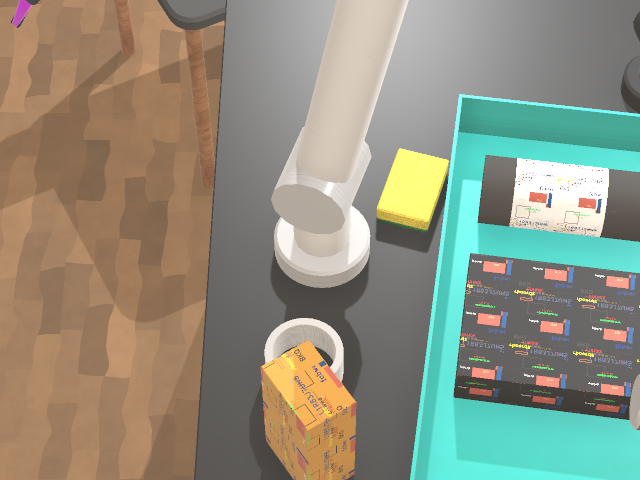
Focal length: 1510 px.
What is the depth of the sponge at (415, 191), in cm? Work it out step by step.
Real size ≈ 6.9 cm
Opposite edges: (387, 182), (438, 199)
Size in pixels = √((438 - 387)² + (199 - 182)²) = 54 px
Distance = focal length × real size / size in pixels = 1510 × 6.9 / 54 = 192.9 cm
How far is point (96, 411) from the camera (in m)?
2.582
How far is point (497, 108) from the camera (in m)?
1.996
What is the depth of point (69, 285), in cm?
273.2
